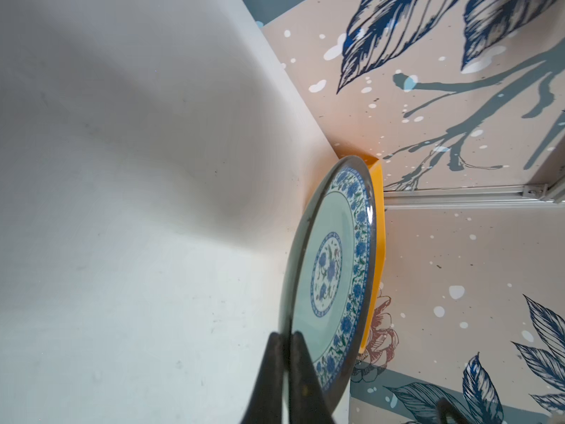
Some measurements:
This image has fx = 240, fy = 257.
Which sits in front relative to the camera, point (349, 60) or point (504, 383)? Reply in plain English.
Point (349, 60), it seems.
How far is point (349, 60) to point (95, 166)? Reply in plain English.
Roughly 12.4 in in a straight line.
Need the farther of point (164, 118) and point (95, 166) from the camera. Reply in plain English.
The more distant is point (164, 118).
